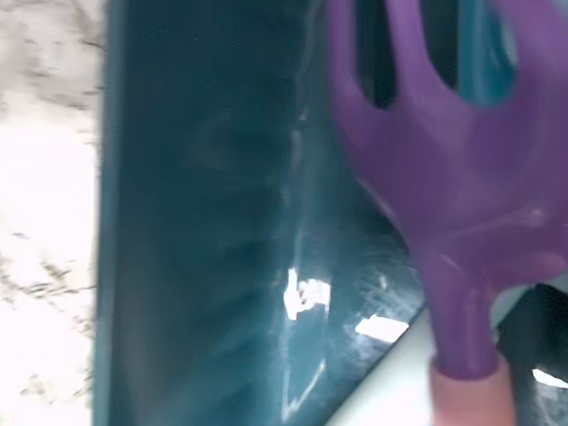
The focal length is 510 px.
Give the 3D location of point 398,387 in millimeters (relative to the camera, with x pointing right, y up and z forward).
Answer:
(29, -41, 129)

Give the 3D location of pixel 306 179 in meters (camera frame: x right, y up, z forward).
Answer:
(0.007, 0.010, 0.154)

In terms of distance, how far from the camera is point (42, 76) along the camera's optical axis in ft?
0.728

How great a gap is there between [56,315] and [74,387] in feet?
0.106

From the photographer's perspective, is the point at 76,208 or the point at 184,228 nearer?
the point at 184,228

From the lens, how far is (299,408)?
17.0 cm

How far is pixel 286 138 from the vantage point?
0.481ft

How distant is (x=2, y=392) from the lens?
272 millimetres

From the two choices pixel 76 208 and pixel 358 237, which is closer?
pixel 358 237

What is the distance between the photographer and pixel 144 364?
12.2cm

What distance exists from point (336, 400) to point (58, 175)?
0.491 ft

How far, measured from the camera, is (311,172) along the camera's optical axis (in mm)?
153

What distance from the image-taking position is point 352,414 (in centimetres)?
13.8

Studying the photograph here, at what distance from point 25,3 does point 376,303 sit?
19.0 centimetres

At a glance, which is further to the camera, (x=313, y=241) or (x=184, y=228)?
(x=313, y=241)

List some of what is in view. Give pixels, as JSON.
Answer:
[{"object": "purple rake", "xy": [467, 152]}]

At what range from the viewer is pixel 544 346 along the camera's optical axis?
13.2 cm

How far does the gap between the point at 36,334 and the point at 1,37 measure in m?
0.130
